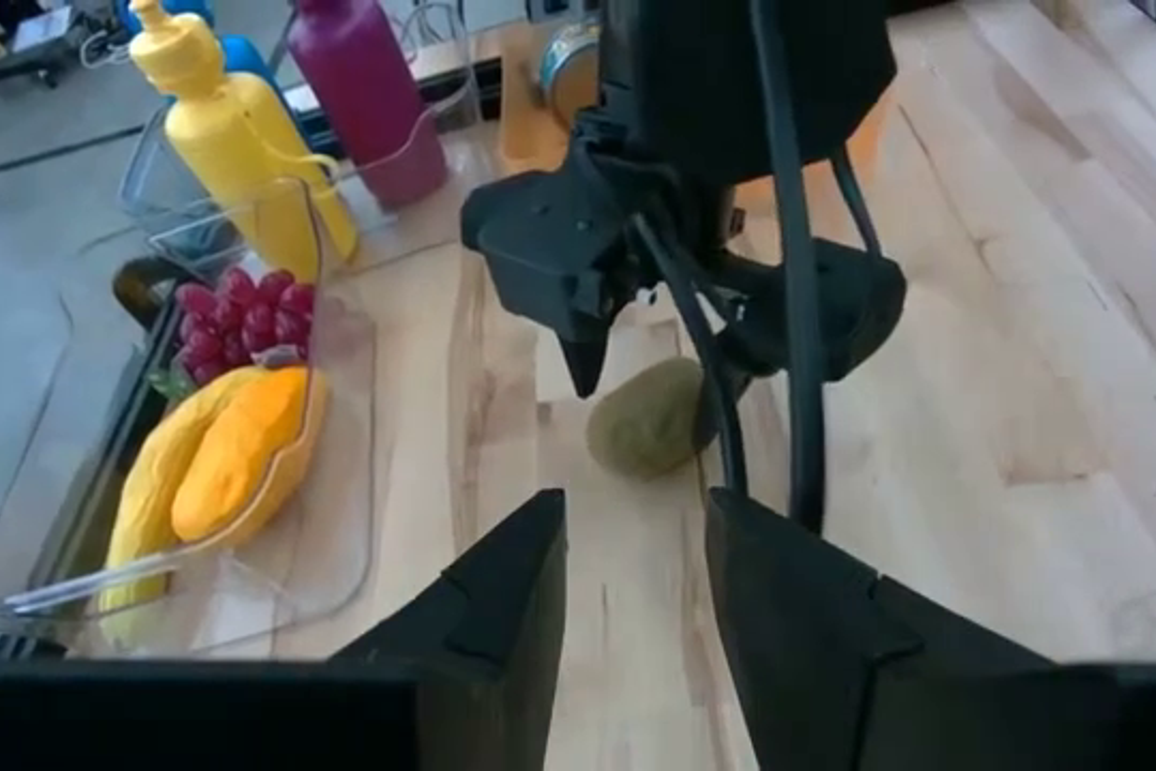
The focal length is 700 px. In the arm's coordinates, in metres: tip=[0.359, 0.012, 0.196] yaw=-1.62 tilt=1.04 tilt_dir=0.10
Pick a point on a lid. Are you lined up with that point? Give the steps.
Lid: at (176, 52)
Where the gripper would land if it went straight down: (737, 769)
Offset right in the picture ≈ -0.260 m
Offset up in the picture ≈ 0.353 m
Picture right, in the arm's axes = (cos(yaw), sin(yaw)) = (cos(-1.62), sin(-1.62)) = (-0.049, -0.999)
Picture up, in the arm's axes = (-sin(yaw), cos(yaw)) = (0.999, -0.049)
Move = offset right * picture right + offset up * picture up = -0.260 * (-0.049, -0.999) + 0.353 * (0.999, -0.049) = (0.365, 0.242) m
Target = tip + move = (0.359, 0.012) + (0.365, 0.242) = (0.724, 0.254) m
Length of the move = sqrt(0.365^2 + 0.242^2) = 0.438 m
Lined up (within 0.02 m)? 0.438 >= 0.02, so no
